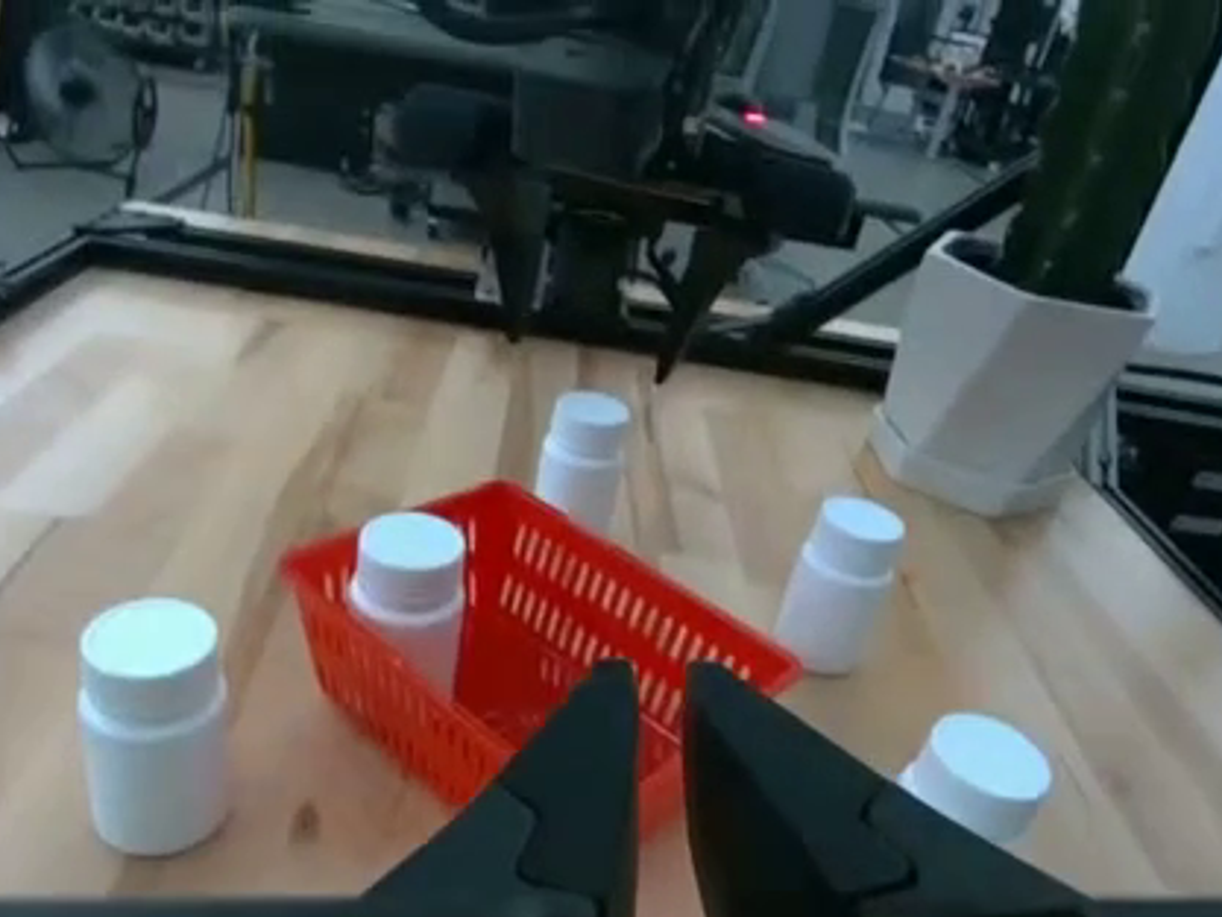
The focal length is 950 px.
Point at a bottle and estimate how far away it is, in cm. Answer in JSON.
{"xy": [153, 716], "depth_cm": 25.5}
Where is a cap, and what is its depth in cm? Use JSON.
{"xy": [974, 774], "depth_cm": 27.2}
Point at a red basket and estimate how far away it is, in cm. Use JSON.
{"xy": [572, 604], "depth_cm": 38.5}
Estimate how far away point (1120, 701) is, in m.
0.436
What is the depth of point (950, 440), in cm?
57.1
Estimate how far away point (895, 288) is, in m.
0.758
